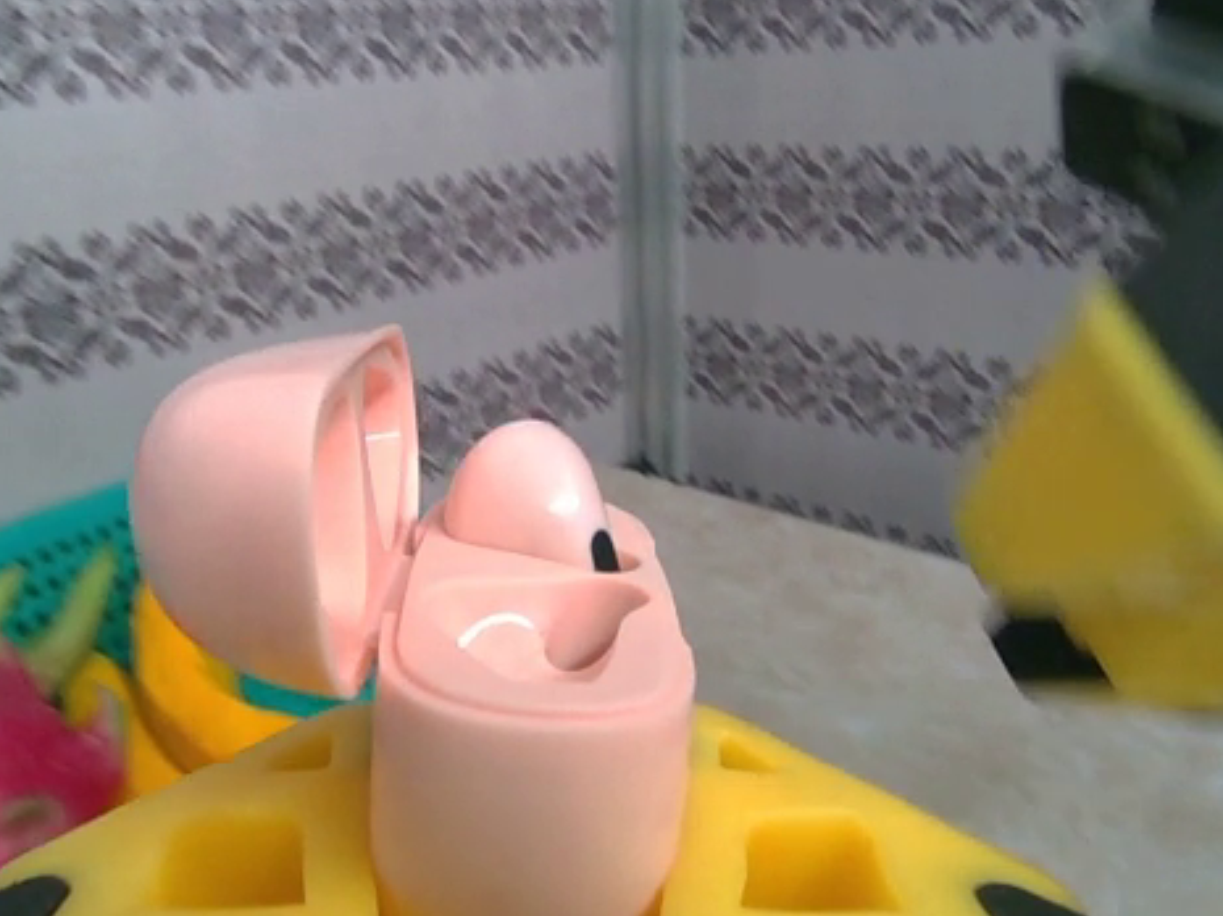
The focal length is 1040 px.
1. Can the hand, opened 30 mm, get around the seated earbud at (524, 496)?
Yep.
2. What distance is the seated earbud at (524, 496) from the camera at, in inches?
It's 3.3 in away.
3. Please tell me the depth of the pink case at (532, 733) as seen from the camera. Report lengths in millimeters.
Around 57 mm.
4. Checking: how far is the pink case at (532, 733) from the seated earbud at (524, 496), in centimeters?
That's roughly 2.9 cm.
